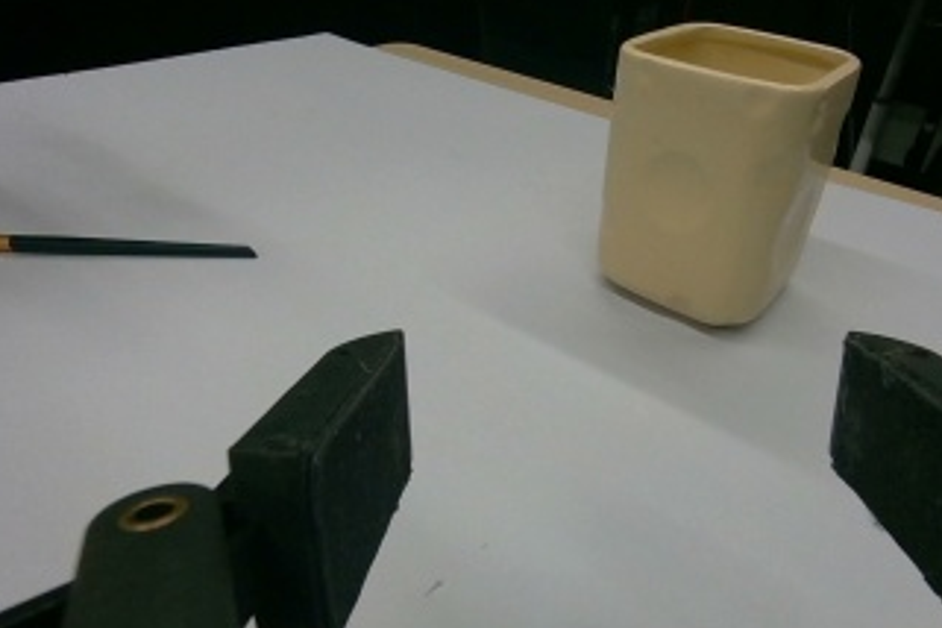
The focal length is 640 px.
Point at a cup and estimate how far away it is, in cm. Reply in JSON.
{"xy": [732, 95], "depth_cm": 22.7}
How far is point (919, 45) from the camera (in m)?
1.428
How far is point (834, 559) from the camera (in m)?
0.199
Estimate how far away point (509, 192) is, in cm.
39.1
